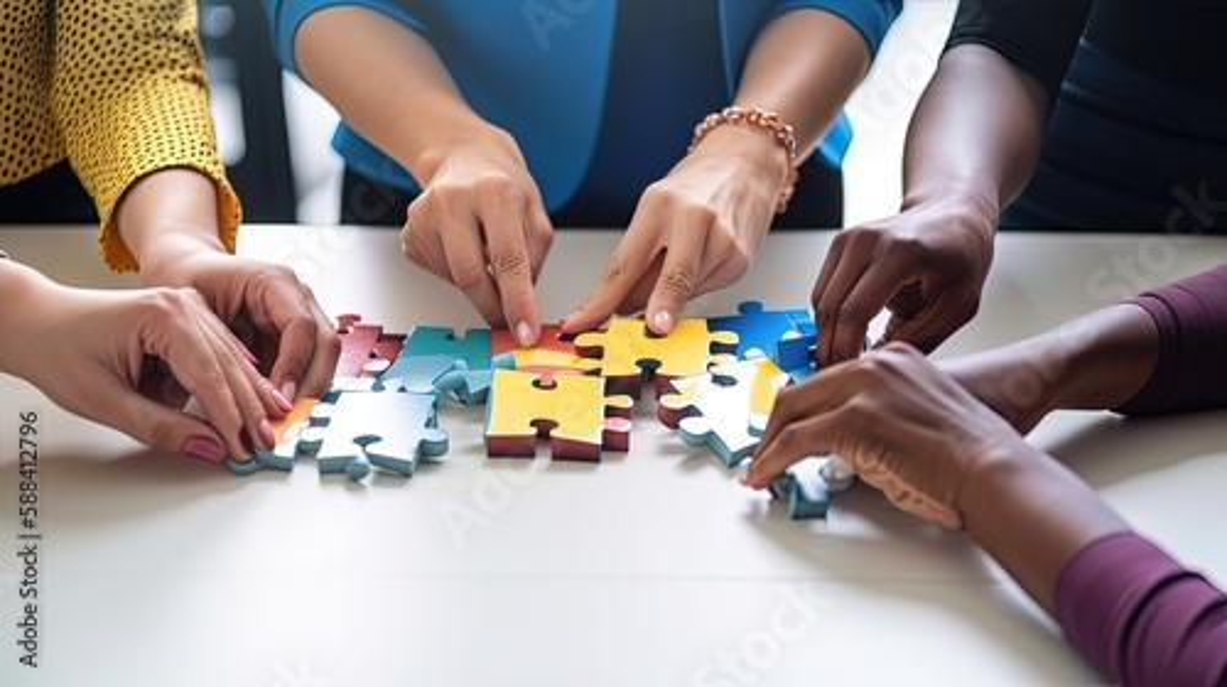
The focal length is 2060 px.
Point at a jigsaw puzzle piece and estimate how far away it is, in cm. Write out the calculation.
Position in the image: (653, 352)
Endpoints: (580, 354), (734, 347)
Size in pixels = sqrt((734 - 580)^2 + (354 - 347)^2) = 154 px
True size ≈ 8.1 cm
Distance = focal length * true size / size in pixels = 2060 * 8.1 / 154 = 108.4 cm
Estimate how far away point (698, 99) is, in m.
1.28
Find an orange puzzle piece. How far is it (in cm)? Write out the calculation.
Position in the image: (555, 415)
Endpoints: (487, 410), (629, 423)
Size in pixels = sqrt((629 - 487)^2 + (423 - 410)^2) = 143 px
True size ≈ 7.1 cm
Distance = focal length * true size / size in pixels = 2060 * 7.1 / 143 = 102.3 cm
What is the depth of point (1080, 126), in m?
1.29
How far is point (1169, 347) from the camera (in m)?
1.02
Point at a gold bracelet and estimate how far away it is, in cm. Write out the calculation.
Position in the image: (759, 121)
Endpoints: (720, 111), (796, 170)
Size in pixels = sqrt((796 - 720)^2 + (170 - 111)^2) = 96 px
True size ≈ 5.5 cm
Distance = focal length * true size / size in pixels = 2060 * 5.5 / 96 = 118.0 cm
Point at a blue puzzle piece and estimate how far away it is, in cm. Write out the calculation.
Position in the image: (374, 433)
Endpoints: (300, 440), (442, 430)
Size in pixels = sqrt((442 - 300)^2 + (440 - 430)^2) = 142 px
True size ≈ 6.9 cm
Distance = focal length * true size / size in pixels = 2060 * 6.9 / 142 = 100.1 cm
